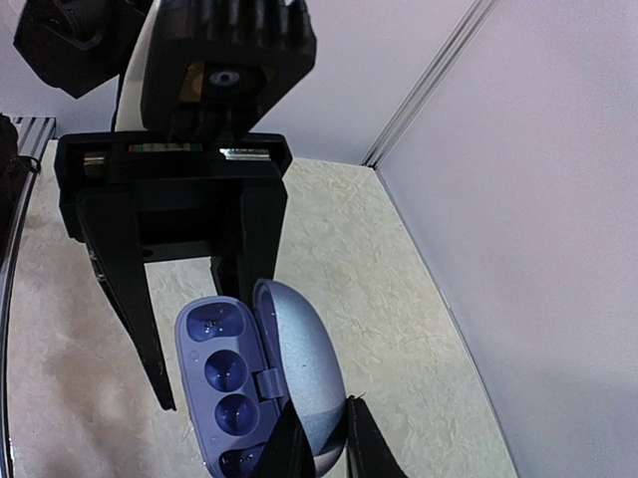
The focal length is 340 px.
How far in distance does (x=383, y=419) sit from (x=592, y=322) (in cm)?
35.3

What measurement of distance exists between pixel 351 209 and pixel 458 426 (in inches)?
17.73

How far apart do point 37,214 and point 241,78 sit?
48.6 cm

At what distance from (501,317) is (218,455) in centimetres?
58.4

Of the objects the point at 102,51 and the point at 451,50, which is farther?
the point at 451,50

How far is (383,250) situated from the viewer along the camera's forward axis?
2.105 ft

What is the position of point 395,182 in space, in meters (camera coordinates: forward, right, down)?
(0.787, 0.177, -0.130)

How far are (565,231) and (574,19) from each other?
0.37m

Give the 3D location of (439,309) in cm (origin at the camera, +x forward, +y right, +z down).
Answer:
(61.0, 22.5, 13.6)

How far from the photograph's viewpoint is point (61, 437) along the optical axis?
9.44 inches

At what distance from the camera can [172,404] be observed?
10.2 centimetres

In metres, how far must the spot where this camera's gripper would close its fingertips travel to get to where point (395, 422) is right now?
0.41

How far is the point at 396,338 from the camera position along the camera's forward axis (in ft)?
1.72

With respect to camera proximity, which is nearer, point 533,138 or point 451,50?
point 533,138

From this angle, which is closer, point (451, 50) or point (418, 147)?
point (451, 50)

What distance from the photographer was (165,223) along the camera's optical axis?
0.14 meters

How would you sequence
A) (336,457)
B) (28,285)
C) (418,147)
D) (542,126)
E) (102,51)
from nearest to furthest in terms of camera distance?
(336,457), (102,51), (28,285), (542,126), (418,147)

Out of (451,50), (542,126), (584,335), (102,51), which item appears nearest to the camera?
(102,51)

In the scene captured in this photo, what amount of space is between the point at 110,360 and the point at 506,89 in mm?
746

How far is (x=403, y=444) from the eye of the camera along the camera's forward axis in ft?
1.34

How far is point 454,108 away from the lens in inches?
24.88

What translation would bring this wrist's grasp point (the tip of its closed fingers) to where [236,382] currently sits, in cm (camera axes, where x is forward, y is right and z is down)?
(0.4, -2.7, -0.8)

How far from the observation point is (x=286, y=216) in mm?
583

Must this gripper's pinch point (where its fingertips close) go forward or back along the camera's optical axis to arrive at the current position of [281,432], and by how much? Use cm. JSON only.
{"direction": "back", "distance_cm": 2.0}

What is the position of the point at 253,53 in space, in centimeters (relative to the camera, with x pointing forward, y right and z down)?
(6.2, -1.4, -3.8)

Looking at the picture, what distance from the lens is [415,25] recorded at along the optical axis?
562mm

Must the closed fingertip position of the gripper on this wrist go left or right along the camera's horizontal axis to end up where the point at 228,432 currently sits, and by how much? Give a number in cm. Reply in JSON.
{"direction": "left", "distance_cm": 2.8}
